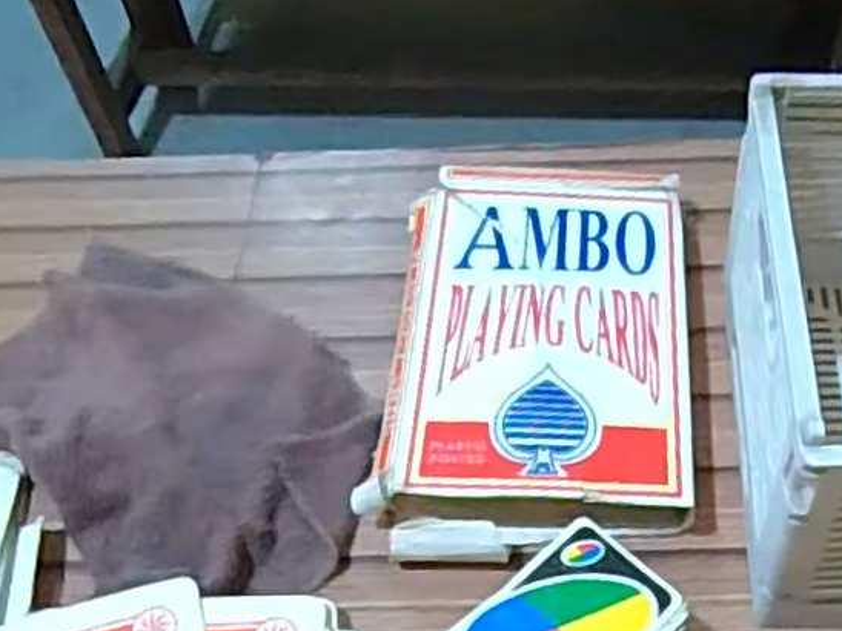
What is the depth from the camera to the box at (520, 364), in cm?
49.7
